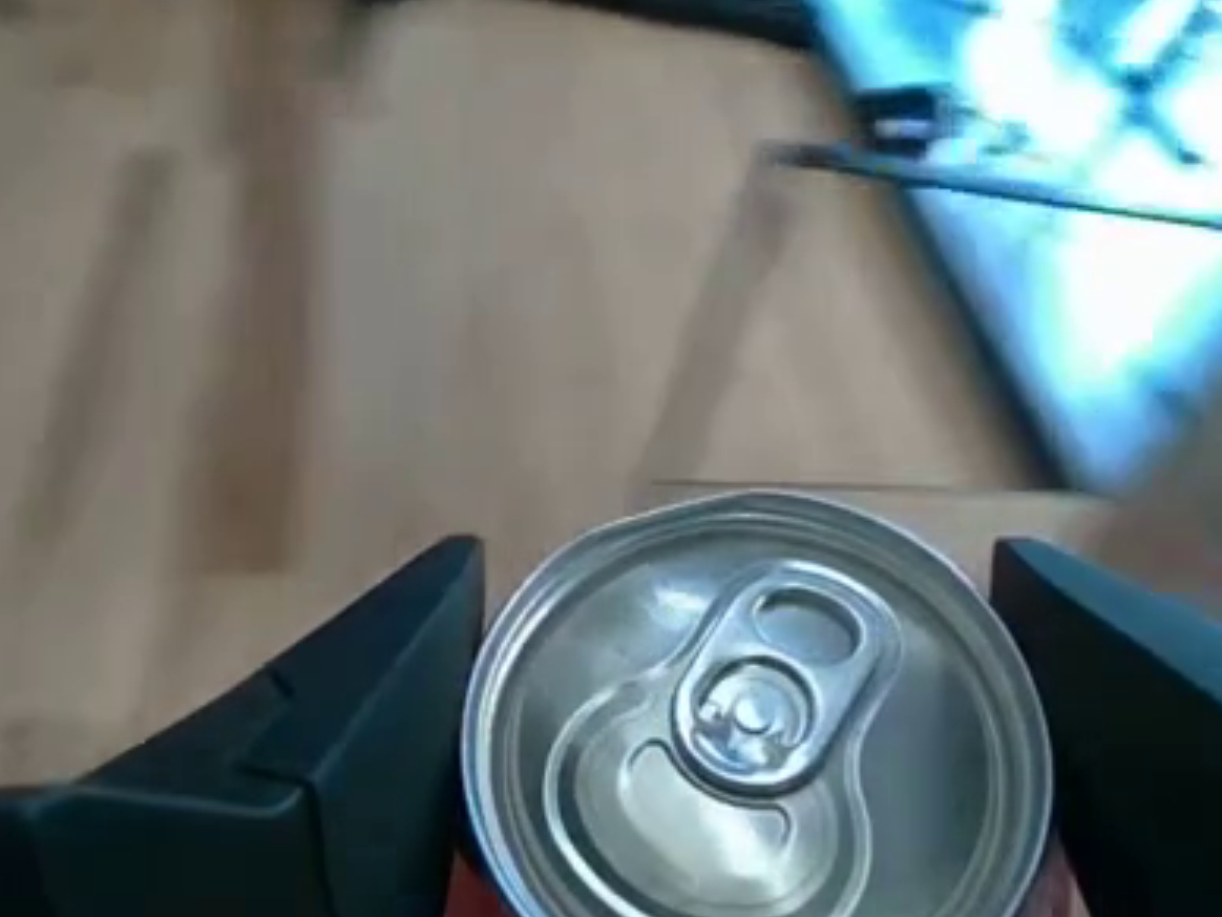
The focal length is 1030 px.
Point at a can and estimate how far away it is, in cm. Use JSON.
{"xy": [757, 770], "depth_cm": 8.5}
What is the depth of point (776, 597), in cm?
9.6
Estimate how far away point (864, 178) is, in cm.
65.3
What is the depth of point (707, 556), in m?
0.099
